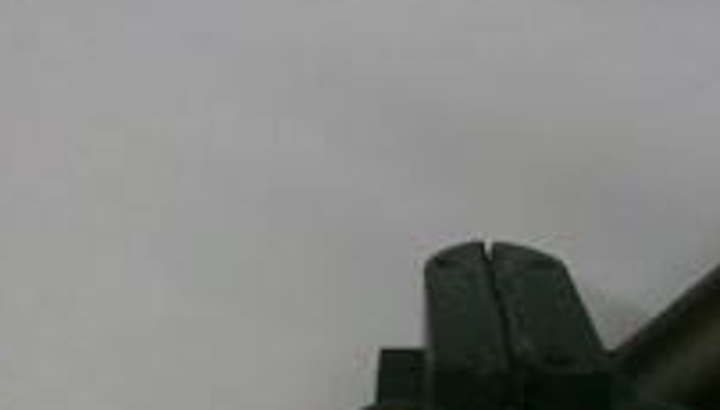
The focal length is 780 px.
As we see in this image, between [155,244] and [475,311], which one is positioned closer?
[475,311]

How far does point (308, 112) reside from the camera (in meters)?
0.15

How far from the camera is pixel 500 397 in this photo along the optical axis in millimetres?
74

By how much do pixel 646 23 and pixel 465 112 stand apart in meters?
0.04

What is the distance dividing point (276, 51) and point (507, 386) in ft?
0.35

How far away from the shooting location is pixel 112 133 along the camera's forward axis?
161mm

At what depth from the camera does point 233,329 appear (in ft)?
0.44

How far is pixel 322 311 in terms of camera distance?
0.13 m

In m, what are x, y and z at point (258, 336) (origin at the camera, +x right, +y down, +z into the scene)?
(-0.017, 0.023, 0.133)

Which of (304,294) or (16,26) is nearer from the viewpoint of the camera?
(304,294)

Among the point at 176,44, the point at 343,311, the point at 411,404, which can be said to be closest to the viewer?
the point at 411,404

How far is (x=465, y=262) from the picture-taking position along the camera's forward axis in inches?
3.78

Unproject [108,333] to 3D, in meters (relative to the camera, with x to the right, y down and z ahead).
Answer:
(-0.044, 0.023, 0.139)

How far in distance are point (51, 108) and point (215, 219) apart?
0.05 m

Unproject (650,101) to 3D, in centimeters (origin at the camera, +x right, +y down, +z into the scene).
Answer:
(5.4, -1.9, 14.0)

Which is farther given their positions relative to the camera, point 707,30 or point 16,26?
point 16,26

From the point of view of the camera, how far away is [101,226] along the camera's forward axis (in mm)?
150

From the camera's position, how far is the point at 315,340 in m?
0.13

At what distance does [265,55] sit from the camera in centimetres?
16.3

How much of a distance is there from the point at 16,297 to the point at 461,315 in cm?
9.7

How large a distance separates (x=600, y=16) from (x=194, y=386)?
103mm

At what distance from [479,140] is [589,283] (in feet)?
0.11

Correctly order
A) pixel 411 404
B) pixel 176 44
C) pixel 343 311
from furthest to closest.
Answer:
pixel 176 44 > pixel 343 311 > pixel 411 404
